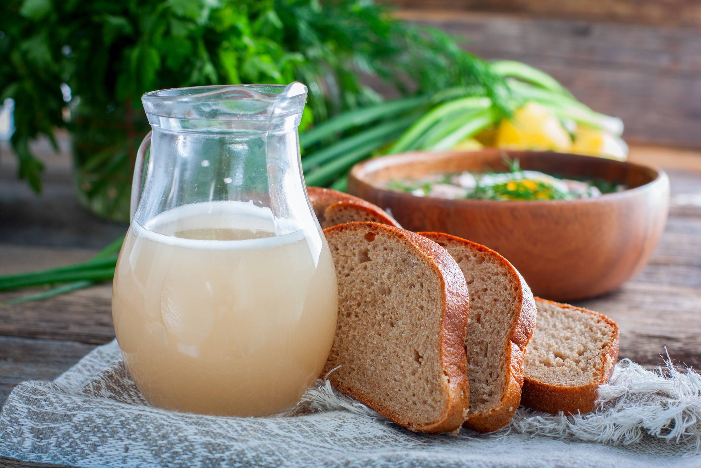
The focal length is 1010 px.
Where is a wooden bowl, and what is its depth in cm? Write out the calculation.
Location: (535, 225)
Edges: (350, 183), (659, 239)
Size in pixels = √((659 - 350)² + (239 - 183)²) = 314 px
Real size ≈ 21.1 cm
Depth = focal length × real size / size in pixels = 1010 × 21.1 / 314 = 67.9 cm
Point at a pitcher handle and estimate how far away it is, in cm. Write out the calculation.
Location: (139, 175)
Edges: (130, 220), (148, 132)
Size in pixels = √((148 - 130)² + (220 - 132)²) = 90 px
Real size ≈ 4.8 cm
Depth = focal length × real size / size in pixels = 1010 × 4.8 / 90 = 53.9 cm
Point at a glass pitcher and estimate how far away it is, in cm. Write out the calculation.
Location: (224, 257)
Edges: (221, 88), (224, 414)
Size in pixels = √((224 - 221)² + (414 - 88)²) = 326 px
Real size ≈ 15.9 cm
Depth = focal length × real size / size in pixels = 1010 × 15.9 / 326 = 49.3 cm
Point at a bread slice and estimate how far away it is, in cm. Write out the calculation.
Location: (400, 325)
Edges: (370, 222), (431, 433)
Size in pixels = √((431 - 370)² + (433 - 222)²) = 220 px
Real size ≈ 11.6 cm
Depth = focal length × real size / size in pixels = 1010 × 11.6 / 220 = 53.3 cm
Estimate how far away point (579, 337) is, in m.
0.588
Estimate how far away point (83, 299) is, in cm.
71.8
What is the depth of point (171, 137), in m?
0.496
